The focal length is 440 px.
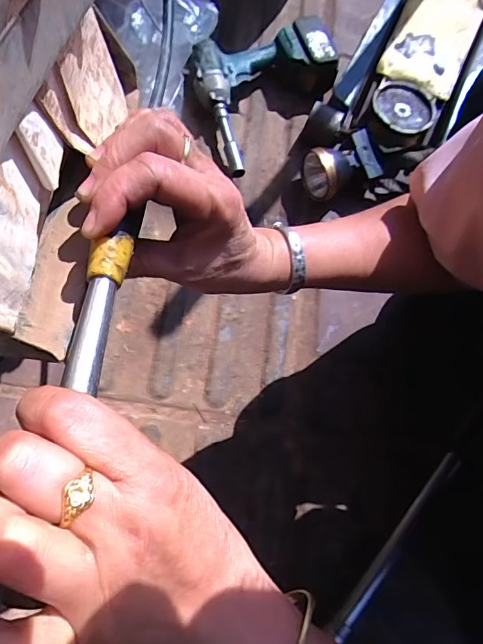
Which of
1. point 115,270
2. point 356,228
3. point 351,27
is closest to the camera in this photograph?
point 115,270

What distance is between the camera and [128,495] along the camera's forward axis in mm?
156

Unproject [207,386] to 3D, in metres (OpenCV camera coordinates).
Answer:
(-0.046, 0.086, 0.585)

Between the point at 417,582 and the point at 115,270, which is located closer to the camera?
the point at 115,270

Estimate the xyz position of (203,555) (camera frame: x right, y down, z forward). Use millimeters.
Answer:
(-15, 94, 177)

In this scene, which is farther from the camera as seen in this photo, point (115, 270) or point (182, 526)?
point (115, 270)

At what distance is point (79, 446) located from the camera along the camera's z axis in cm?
15.4

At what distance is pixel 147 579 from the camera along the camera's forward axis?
0.521 feet

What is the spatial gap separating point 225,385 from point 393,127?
50.6 centimetres

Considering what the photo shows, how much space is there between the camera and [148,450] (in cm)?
17.0

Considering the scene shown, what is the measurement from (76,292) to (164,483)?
4.55 inches

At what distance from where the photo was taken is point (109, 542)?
0.149 meters

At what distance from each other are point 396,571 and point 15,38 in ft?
1.992

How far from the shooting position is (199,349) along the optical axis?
604 millimetres

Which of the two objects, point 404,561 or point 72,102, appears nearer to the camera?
point 72,102

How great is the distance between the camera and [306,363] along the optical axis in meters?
0.617

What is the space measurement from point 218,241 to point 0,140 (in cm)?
12.0

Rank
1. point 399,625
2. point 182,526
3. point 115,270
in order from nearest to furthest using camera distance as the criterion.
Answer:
point 182,526 < point 115,270 < point 399,625

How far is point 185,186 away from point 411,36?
0.793 m

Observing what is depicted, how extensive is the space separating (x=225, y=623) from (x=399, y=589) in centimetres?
43.3

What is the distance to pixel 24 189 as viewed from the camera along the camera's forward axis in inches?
7.55

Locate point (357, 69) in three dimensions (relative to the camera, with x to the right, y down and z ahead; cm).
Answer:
(20.3, -44.3, 77.0)

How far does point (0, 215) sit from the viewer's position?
171 mm
